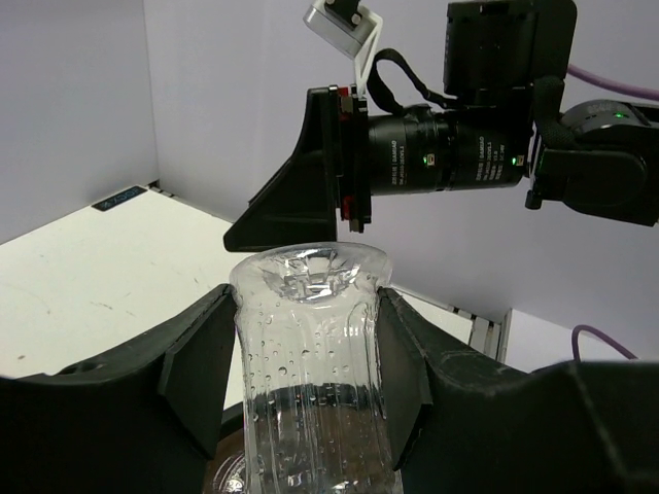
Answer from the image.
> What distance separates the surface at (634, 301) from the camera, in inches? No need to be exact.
23 inches
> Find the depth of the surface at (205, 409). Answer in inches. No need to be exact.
4 inches
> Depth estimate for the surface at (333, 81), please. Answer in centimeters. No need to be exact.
62 centimeters
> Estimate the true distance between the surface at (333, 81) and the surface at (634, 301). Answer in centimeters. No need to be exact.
55 centimeters
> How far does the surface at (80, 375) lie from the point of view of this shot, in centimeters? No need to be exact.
7 centimeters
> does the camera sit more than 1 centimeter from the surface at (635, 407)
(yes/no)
yes
